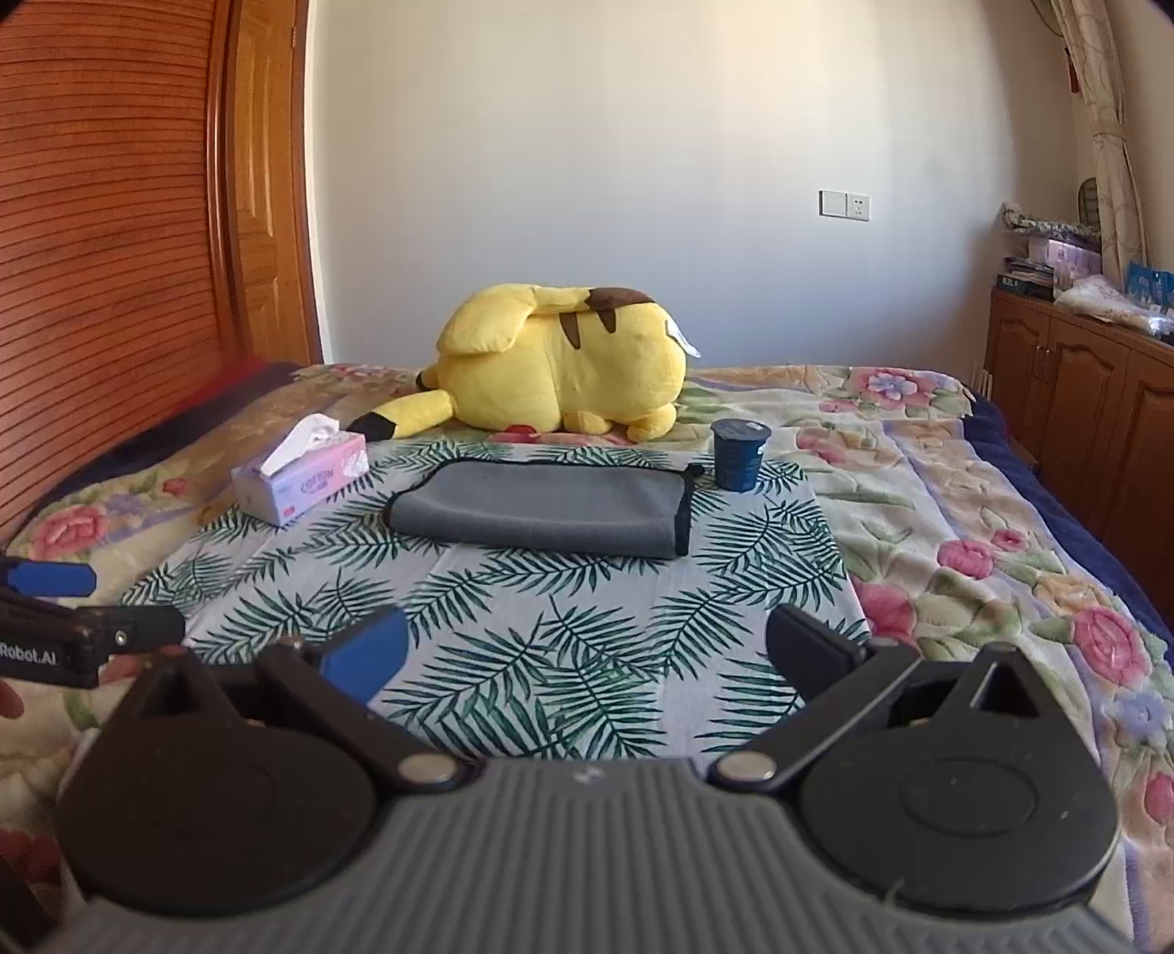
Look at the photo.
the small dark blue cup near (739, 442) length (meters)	0.081
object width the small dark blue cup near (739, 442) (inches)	2.1
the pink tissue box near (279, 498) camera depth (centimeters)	51.3
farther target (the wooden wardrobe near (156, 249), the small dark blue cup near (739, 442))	wooden wardrobe
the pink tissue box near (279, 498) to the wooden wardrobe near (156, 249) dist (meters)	0.659
